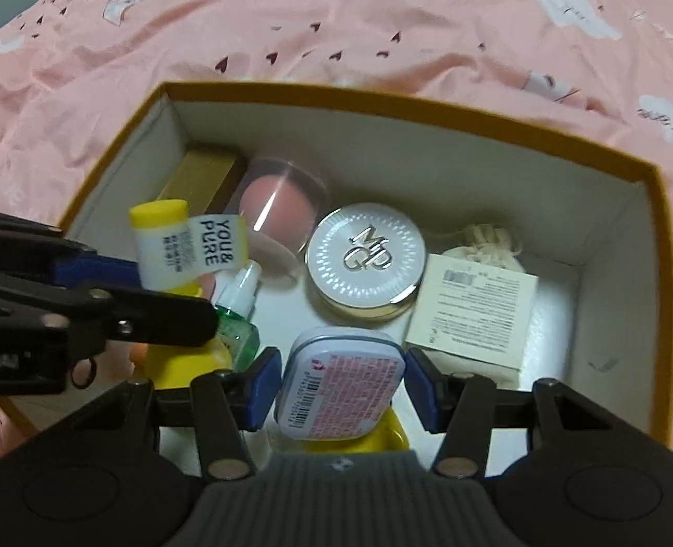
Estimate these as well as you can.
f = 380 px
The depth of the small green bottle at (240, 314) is 0.244 metres.
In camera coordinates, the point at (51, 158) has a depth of 0.290 metres.
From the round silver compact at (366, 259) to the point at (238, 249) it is 0.104 metres.
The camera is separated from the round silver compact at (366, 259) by 0.239 metres.
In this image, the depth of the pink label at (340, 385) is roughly 0.140 metres.
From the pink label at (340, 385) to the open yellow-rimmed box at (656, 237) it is 0.160 metres.
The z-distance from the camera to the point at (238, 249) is 0.152 metres.
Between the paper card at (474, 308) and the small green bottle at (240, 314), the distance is 0.143 metres.
